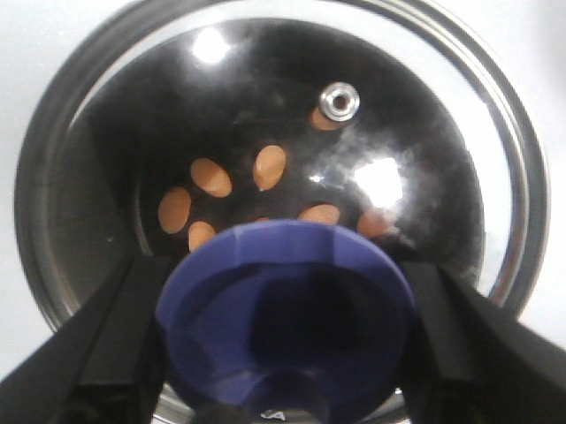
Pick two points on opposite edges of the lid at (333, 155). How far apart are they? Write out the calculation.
True size ≈ 27.0 cm
Edge pixels: (20, 165), (540, 150)
Apparent size = sqrt((540 - 20)^2 + (165 - 150)^2) = 520 px
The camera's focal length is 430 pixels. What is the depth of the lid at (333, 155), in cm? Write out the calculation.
Distance = focal length * true size / apparent size = 430 * 27.0 / 520 = 22.3 cm
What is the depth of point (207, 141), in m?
0.238
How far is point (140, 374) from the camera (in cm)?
7.8
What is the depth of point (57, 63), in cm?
24.2
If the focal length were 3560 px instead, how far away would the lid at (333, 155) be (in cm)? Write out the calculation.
Distance = focal length * true size / apparent size = 3560 * 27.0 / 520 = 184.8 cm
